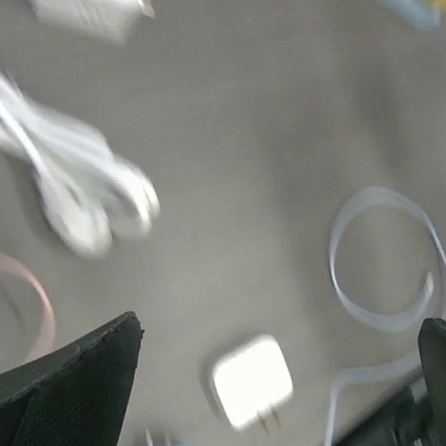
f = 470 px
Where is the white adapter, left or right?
Left.
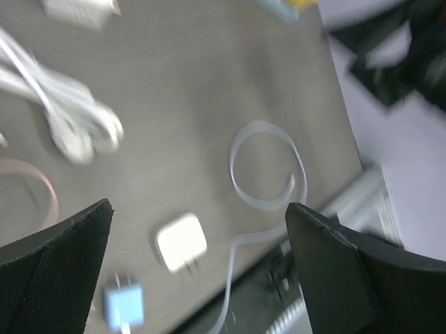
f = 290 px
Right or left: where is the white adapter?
Left.
